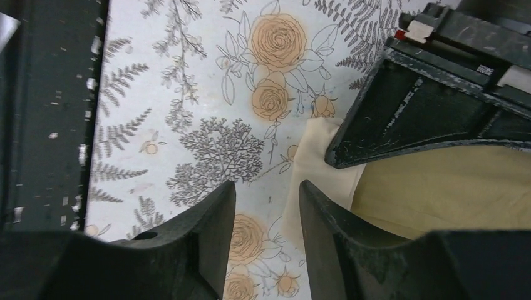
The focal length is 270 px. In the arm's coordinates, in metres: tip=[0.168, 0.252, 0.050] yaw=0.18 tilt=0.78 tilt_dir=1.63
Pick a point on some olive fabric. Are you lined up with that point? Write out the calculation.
Olive fabric: pixel (438, 187)
Spot straight below the gripper: (259, 171)
Gap right in the picture ≈ 0.137 m
Gap up in the picture ≈ -0.016 m
Picture right, in the arm's axes = (cos(yaw), sin(yaw)) = (cos(0.18), sin(0.18)) = (0.984, 0.179)
Picture up, in the arm's axes = (-sin(yaw), cos(yaw)) = (-0.179, 0.984)
Move = gap right × picture right + gap up × picture up = 0.137 × (0.984, 0.179) + (-0.016) × (-0.179, 0.984) = (0.138, 0.009) m
New position = tip + move = (0.168, 0.252) + (0.138, 0.009) = (0.306, 0.261) m
Length of the move = √(0.138² + 0.009²) = 0.138 m
Lined up (within 0.02 m)? 0.138 ≥ 0.02, so no
